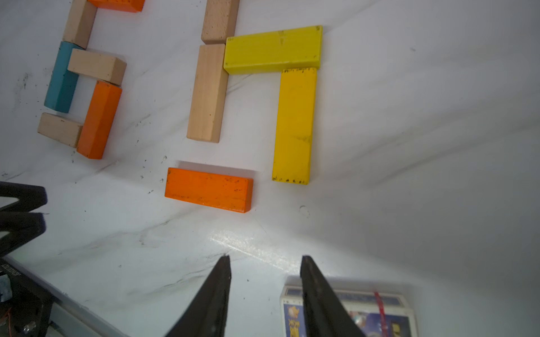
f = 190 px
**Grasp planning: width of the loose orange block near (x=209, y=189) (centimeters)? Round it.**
3 cm

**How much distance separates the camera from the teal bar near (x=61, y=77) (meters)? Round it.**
0.25 m

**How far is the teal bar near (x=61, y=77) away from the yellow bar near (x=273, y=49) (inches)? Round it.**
12 in

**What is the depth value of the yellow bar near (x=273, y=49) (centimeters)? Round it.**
17 cm

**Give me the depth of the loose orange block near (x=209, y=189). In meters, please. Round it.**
0.18 m

